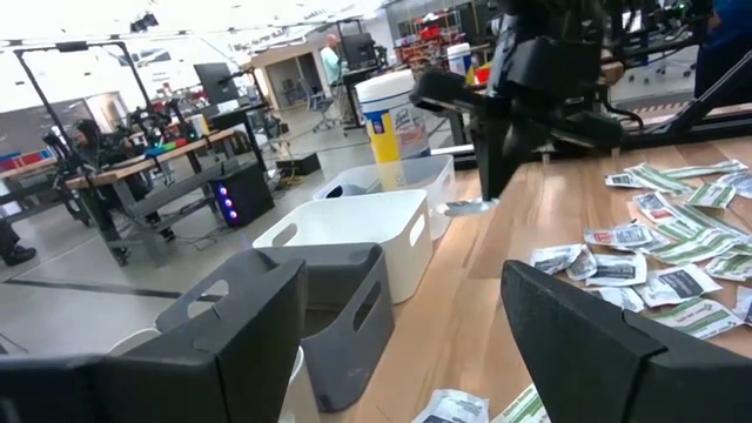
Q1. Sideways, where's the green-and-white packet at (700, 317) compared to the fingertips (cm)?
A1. Right 24.0 cm.

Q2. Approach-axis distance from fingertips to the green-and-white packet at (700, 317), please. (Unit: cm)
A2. 15.2 cm.

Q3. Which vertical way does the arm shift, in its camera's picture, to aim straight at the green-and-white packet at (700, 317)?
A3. Down.

